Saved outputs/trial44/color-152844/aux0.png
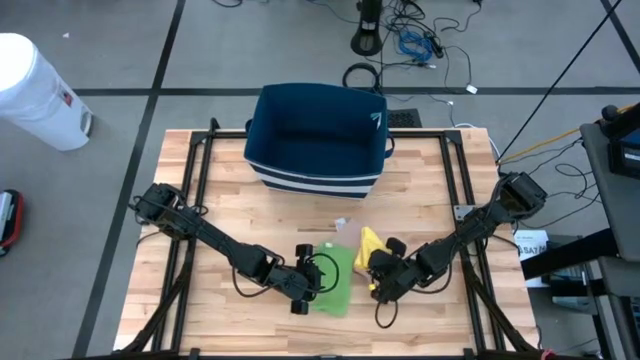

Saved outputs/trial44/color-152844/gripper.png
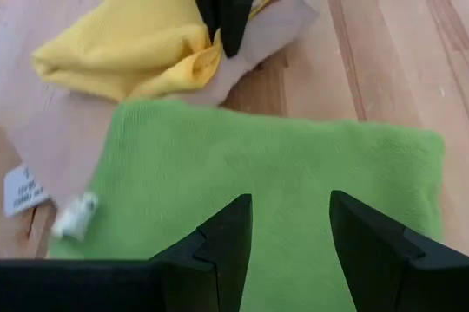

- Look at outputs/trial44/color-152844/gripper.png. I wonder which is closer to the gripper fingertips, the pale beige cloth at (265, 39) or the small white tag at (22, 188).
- The pale beige cloth.
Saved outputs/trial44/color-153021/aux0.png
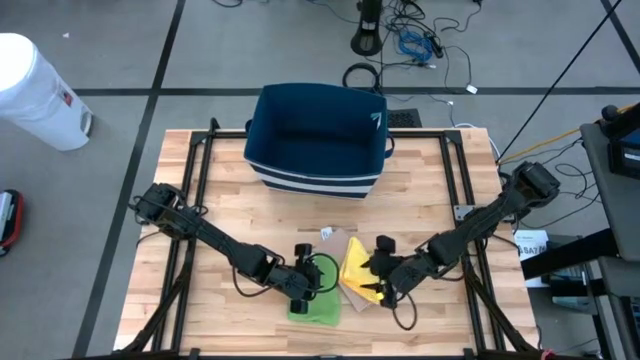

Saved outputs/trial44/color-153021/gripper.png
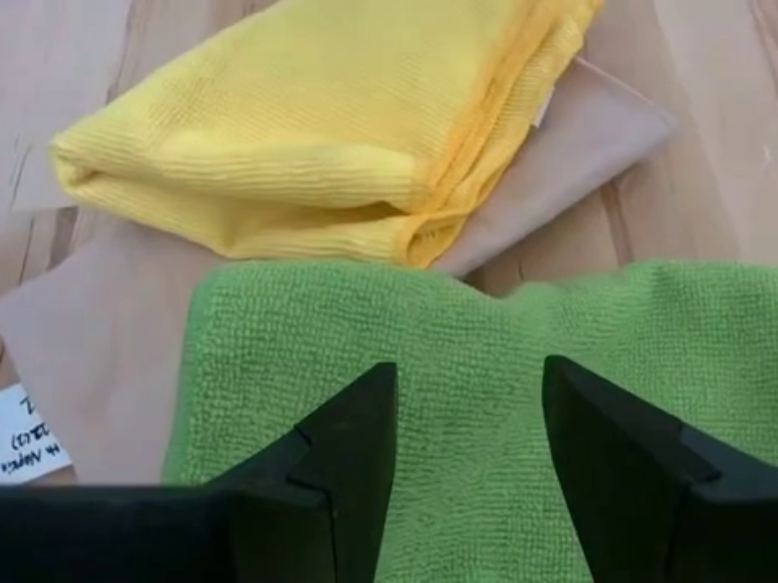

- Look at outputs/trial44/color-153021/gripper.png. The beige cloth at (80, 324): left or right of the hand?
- Left.
